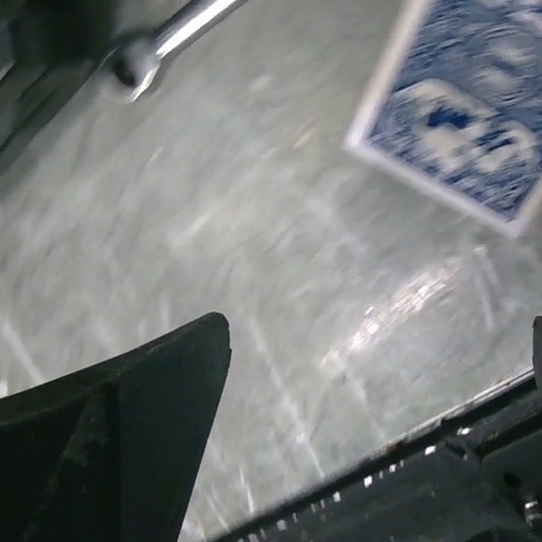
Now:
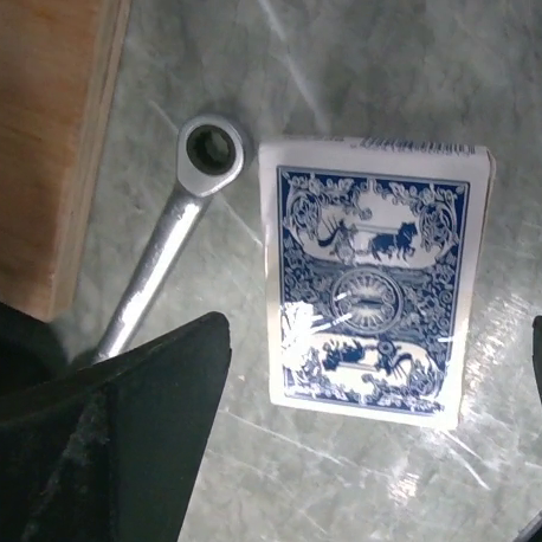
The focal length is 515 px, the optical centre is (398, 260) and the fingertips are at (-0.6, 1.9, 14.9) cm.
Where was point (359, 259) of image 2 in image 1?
[520, 14]
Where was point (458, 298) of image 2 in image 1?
out of view
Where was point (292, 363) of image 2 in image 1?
[395, 107]
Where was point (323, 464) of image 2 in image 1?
[343, 248]
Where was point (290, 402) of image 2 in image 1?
[366, 151]
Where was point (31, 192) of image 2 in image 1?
out of view
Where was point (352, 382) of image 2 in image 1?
[441, 151]
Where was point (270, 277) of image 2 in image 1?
out of view
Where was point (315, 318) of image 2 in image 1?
[441, 65]
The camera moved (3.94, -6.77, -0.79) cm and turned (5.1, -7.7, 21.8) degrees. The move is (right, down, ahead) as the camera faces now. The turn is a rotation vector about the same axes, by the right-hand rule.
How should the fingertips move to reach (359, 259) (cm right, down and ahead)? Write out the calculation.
In image 1: (520, 14)
Lens distortion: small
With the camera's turn undone = (520, 14) rotated by (-5.1, 7.7, -21.8) degrees = (495, 21)
Shift in y = 21 − 259 = -238 px
Pixels from centre = 21 − 260 = -239 px
Depth = (focal length × move down − pixels from centre × move ahead) ÷ shift = (515 × (-6.77) − (-239) × (-0.79)) ÷ (-238) = (-3486.55 − 188.81) ÷ (-238) = -3675.36 ÷ (-238) = 15.4 cm
Right of the camera = (x − centre x) × depth ÷ focal length = (359 − 398) × 15.4 ÷ 515 = -1.2 cm
Down from the camera = (y − centre y) × depth ÷ focal length = (259 − 260) × 15.4 ÷ 515 = 0.0 cm
Offset = (right, down, depth) − fingertips = (-1.2, 0.0, 15.4) − (-0.6, 1.9, 14.9) = (-0.6, -1.9, 0.5) cm
Between the fingers? no
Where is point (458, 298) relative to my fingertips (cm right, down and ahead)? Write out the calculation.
In image 1: out of view, so can't triangulate
Depth ≈ 15.5 cm
Right of the camera = (x − centre x) × depth ÷ focal length = (458 − 398) × 15.5 ÷ 515 = 1.8 cm
Down from the camera = (y − centre y) × depth ÷ focal length = (298 − 260) × 15.5 ÷ 515 = 1.1 cm
Offset = (right, down, depth) − fingertips = (1.8, 1.1, 15.5) − (-0.6, 1.9, 14.9) = (2.4, -0.8, 0.6) cm
Between the fingers? maybe
